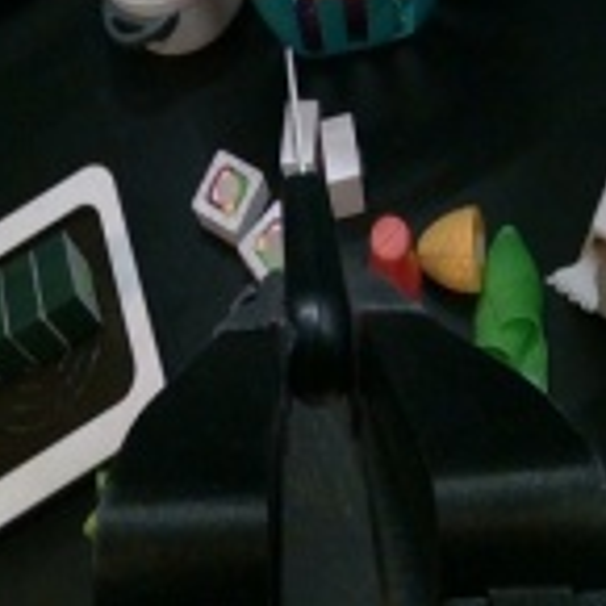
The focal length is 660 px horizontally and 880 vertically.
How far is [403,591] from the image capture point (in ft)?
0.359

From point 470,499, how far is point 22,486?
13.91 inches

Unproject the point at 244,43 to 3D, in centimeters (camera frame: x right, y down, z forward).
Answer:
(-4.4, -14.5, 47.8)

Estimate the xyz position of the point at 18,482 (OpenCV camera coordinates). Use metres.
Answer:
(-0.163, 0.077, 0.376)

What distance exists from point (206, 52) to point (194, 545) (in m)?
0.442

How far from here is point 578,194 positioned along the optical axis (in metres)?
0.399

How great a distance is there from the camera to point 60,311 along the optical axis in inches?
14.46

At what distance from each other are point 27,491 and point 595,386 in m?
0.318

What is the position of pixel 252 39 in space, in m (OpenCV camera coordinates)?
(-0.037, -0.147, 0.478)

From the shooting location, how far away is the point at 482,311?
380 millimetres

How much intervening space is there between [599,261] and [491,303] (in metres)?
0.069

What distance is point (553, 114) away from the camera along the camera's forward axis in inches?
16.51

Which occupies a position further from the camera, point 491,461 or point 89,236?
point 89,236

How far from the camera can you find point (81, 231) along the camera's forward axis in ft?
1.369

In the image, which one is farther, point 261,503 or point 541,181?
point 541,181

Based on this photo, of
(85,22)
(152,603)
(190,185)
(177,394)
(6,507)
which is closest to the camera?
(152,603)

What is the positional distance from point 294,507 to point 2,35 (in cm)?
39.3

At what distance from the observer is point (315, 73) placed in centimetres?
46.1

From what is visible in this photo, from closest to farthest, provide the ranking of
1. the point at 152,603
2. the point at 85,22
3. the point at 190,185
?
the point at 152,603, the point at 190,185, the point at 85,22

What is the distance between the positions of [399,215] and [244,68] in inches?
5.73

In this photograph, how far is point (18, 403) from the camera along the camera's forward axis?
0.390 meters

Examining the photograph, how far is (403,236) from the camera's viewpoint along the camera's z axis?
334mm
